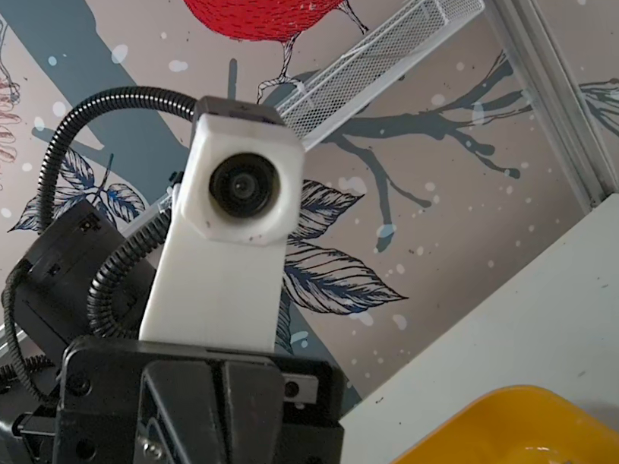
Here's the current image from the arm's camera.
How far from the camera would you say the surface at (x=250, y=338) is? 17.2cm
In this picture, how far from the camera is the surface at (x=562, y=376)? 57.3cm
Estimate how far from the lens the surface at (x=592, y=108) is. 81.0cm
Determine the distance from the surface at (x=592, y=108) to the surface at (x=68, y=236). 78.0cm
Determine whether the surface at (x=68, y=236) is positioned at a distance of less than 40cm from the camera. Yes
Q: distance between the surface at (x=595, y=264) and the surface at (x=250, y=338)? 63.8cm
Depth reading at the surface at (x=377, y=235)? 78.7cm
